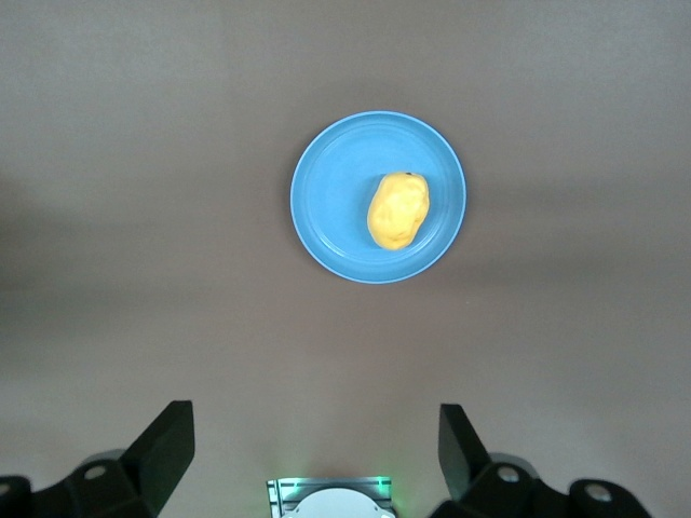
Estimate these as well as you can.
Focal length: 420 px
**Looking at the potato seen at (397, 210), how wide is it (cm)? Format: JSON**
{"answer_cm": 6.1}

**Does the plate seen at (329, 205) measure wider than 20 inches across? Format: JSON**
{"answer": false}

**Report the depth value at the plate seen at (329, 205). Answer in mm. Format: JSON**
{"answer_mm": 489}

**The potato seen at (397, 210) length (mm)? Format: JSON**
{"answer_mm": 86}

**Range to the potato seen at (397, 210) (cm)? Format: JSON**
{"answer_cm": 44.5}

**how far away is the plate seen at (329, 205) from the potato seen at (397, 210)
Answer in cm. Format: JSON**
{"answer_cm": 8.7}

